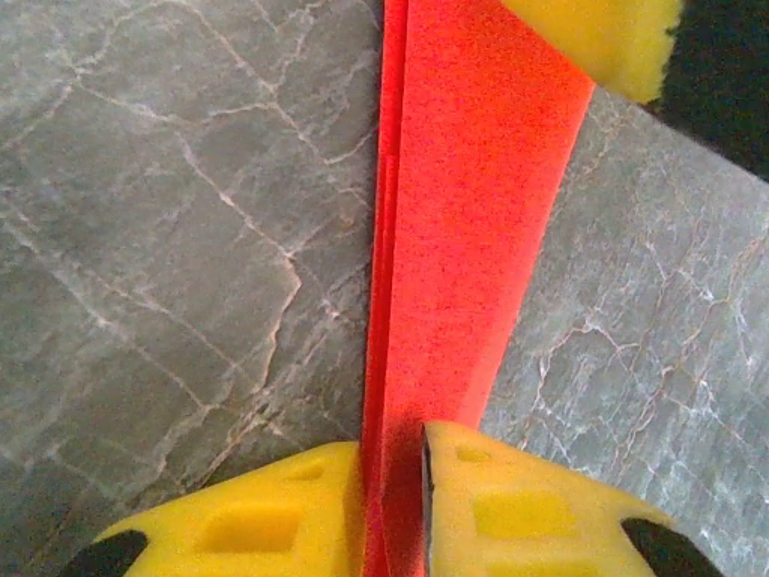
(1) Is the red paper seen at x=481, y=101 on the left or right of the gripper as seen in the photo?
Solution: right
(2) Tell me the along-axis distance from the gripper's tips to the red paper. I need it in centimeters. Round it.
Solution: 3 cm
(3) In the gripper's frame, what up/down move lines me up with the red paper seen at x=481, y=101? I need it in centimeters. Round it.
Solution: 5 cm up
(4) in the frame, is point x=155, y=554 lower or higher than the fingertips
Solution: lower
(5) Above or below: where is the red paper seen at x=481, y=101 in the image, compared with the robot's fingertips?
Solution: above
